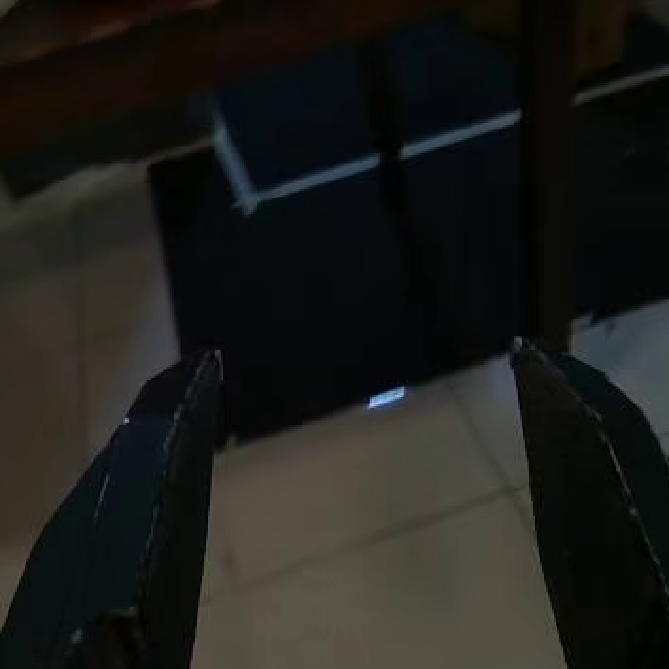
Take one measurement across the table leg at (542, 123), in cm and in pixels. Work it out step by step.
Physical size ≈ 4.9 cm
Edges: (520, 123), (571, 123)
Size in the image = 571 − 520 = 51 px
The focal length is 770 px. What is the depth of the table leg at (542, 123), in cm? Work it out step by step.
Distance from the camera = focal length × physical size / size in the image = 770 × 4.9 / 51 = 74.0 cm
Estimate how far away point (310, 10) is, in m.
0.588
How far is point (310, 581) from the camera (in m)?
0.908
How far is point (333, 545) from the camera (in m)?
0.938
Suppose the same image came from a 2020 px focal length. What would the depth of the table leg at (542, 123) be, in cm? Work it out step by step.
Distance from the camera = focal length × physical size / size in the image = 2020 × 4.9 / 51 = 194.1 cm
